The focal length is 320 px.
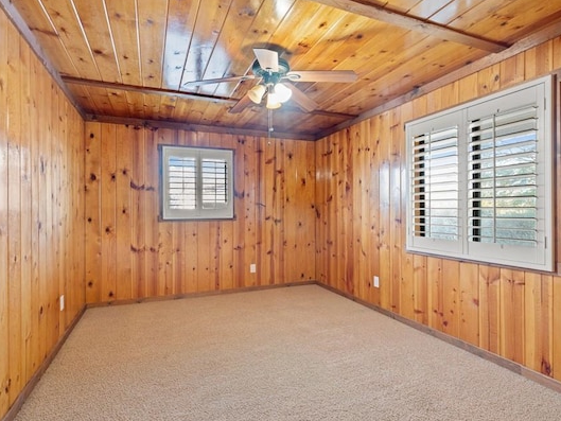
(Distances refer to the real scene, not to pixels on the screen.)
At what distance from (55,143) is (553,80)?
3751mm

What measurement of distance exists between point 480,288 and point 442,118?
4.98ft

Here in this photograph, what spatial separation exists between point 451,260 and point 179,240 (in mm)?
3216

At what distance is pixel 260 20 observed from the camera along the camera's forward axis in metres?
2.03

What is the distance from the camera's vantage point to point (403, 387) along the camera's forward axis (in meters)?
2.12

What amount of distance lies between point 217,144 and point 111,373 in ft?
10.1

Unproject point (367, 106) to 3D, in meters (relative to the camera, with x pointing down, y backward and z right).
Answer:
(-1.19, -3.73, 1.00)

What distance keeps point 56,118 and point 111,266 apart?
1.96 metres

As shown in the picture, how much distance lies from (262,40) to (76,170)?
8.40 ft

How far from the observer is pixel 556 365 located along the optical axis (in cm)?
211

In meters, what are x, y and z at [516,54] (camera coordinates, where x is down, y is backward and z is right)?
(-1.12, -2.35, 1.70)

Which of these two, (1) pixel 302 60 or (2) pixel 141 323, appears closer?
(1) pixel 302 60

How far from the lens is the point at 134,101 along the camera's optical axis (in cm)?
346

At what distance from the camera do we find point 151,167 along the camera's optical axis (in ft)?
13.7

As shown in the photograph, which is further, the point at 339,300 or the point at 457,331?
the point at 339,300

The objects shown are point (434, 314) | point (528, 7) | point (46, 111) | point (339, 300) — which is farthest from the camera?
point (339, 300)

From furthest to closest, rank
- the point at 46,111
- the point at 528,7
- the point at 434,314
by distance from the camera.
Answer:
1. the point at 434,314
2. the point at 46,111
3. the point at 528,7

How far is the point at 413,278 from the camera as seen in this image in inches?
129

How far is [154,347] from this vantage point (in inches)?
108

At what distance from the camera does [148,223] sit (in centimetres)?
415

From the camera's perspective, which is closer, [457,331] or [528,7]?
[528,7]

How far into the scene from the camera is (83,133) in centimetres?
383

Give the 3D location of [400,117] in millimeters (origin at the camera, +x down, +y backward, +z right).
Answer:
(-982, -3419, 1264)
